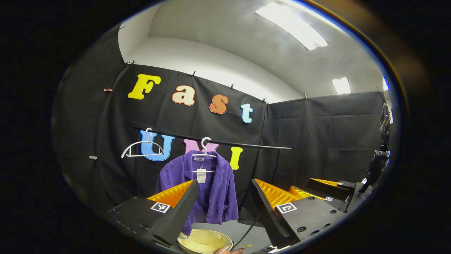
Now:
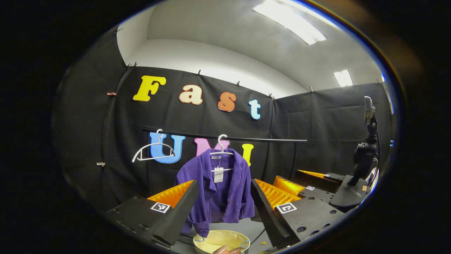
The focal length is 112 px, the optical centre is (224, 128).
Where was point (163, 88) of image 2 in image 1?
[157, 87]
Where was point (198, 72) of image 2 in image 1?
[193, 73]
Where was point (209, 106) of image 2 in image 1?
[200, 107]
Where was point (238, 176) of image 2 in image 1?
[219, 178]
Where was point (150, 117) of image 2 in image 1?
[142, 115]
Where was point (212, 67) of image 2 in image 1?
[208, 68]
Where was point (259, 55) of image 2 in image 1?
[257, 59]
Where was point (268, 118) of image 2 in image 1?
[259, 122]
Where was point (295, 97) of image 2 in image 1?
[289, 103]
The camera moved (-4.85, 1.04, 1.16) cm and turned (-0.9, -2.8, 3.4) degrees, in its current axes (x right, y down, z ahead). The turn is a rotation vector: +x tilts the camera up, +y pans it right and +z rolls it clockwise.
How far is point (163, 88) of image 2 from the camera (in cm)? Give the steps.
Same point in image 1: (157, 87)
Lens distortion: too large to triangulate
Estimated depth: about 92.5 cm
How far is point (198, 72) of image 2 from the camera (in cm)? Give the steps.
Same point in image 1: (193, 73)
Lens distortion: too large to triangulate
Estimated depth: about 111.2 cm
